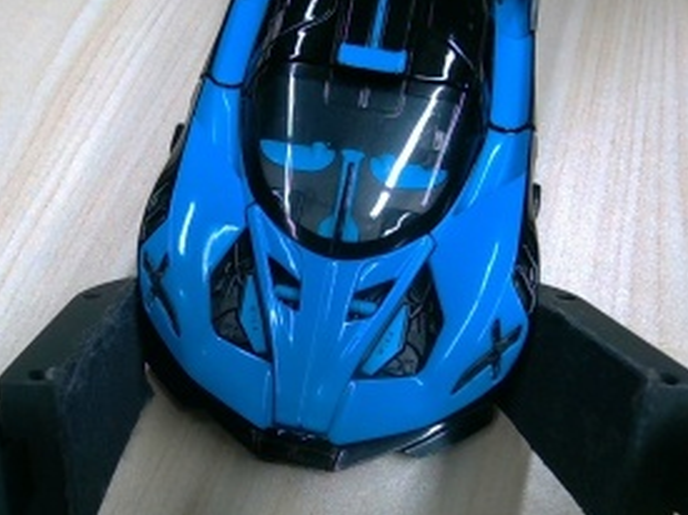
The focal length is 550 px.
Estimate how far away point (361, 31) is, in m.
0.088
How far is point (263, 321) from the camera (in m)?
0.080
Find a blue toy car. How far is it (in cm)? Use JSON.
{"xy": [341, 243], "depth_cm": 8.2}
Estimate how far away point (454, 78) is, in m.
0.087
